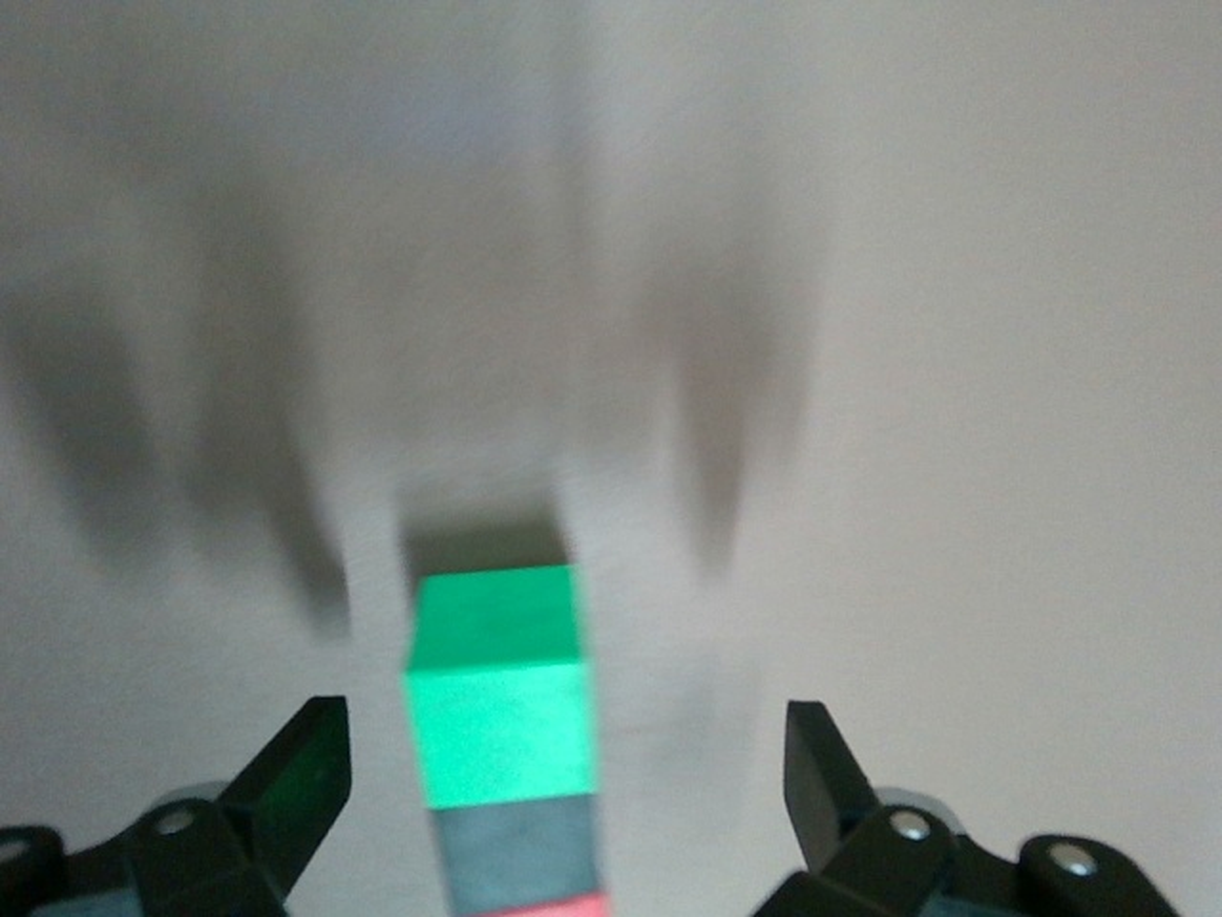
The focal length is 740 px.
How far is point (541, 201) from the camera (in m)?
0.145
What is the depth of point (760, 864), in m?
0.211
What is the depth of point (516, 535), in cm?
16.7
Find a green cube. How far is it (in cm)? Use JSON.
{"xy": [499, 669], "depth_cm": 13.4}
